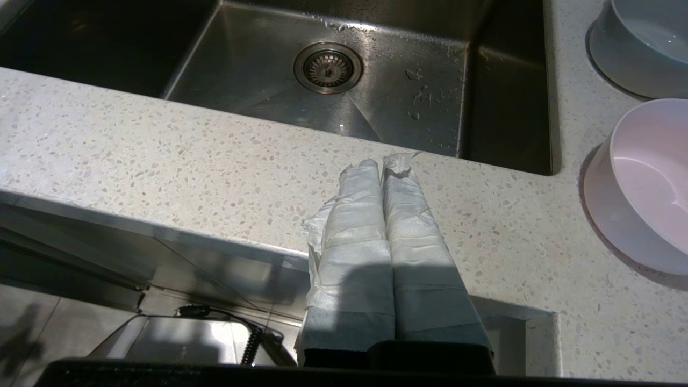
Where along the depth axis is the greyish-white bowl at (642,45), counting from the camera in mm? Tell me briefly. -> Roughly 268mm.
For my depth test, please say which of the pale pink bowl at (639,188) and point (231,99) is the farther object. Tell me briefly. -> point (231,99)
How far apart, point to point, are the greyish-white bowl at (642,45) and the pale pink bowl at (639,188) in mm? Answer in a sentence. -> I get 116mm.
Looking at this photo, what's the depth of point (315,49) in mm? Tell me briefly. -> Approximately 595mm.
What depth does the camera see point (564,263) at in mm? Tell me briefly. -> Approximately 223mm.
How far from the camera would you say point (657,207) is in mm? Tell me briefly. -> Close to 242mm.
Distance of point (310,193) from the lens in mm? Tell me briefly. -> Maybe 240mm.
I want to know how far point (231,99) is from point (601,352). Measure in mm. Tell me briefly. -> About 549mm.
